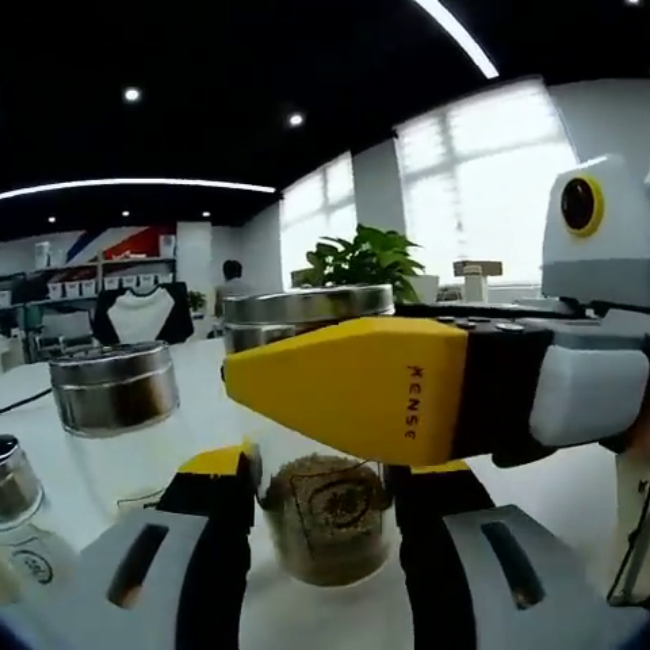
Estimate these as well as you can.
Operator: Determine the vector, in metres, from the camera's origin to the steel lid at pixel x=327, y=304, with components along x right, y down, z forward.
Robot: (0.000, -0.004, 0.067)
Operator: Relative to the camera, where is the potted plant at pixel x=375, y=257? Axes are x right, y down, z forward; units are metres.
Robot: (0.148, -0.191, 0.825)
